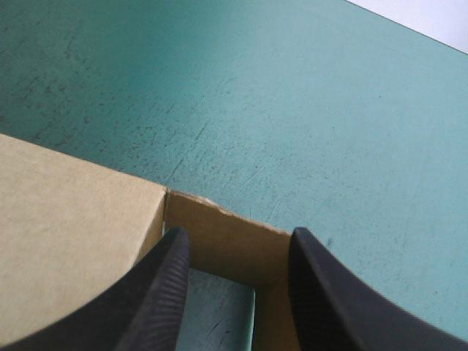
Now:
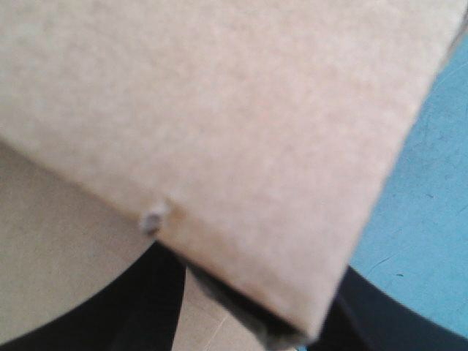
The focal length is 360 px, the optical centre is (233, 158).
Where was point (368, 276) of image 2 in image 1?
[205, 336]
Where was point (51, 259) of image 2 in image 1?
out of view
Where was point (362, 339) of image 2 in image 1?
on the gripper
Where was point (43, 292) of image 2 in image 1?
out of view
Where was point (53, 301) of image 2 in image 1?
out of view
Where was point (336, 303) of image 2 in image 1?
on the gripper
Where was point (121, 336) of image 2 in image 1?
on the gripper
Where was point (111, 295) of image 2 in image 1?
on the gripper
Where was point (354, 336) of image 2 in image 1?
on the gripper
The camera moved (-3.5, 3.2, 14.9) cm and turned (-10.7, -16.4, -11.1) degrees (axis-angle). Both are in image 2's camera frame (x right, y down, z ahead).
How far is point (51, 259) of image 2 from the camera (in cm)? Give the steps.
In image 1: out of view, so can't triangulate
Depth ≈ 25.0 cm
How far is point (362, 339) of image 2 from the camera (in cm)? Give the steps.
In image 1: it moves with the camera, so can't triangulate
Depth ≈ 6.2 cm
